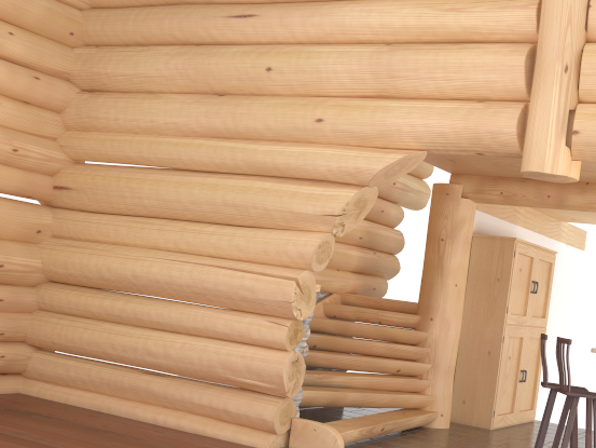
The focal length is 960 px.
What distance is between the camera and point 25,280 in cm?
991

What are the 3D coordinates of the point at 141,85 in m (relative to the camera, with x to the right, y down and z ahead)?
(-1.56, -1.37, 9.78)

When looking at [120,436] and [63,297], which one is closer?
[120,436]

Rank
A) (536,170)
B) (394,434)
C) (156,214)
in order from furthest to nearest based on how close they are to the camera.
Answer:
(394,434)
(156,214)
(536,170)

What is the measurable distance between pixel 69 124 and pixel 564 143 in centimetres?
526

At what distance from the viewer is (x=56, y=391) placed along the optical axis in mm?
9751

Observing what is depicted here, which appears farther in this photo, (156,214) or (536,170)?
(156,214)

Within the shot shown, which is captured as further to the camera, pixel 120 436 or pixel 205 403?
pixel 205 403

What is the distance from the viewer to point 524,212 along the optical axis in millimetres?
13776

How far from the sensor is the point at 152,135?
31.7 ft

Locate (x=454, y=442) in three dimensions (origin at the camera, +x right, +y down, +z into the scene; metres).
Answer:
(1.70, 2.37, 10.22)

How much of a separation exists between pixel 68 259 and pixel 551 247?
8291 mm

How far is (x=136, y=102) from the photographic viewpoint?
9693 millimetres

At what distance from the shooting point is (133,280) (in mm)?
9341

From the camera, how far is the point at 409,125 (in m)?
8.08

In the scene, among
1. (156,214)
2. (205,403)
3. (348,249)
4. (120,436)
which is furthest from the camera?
(348,249)

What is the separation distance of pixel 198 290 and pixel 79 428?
5.35 ft

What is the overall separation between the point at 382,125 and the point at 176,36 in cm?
259

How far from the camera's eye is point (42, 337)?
9929 mm

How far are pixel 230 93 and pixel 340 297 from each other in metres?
3.61

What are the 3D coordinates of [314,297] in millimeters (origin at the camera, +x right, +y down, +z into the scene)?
(149, 674, 8762)

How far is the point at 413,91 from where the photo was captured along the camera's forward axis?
8.20 m

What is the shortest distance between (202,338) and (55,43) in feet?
11.3
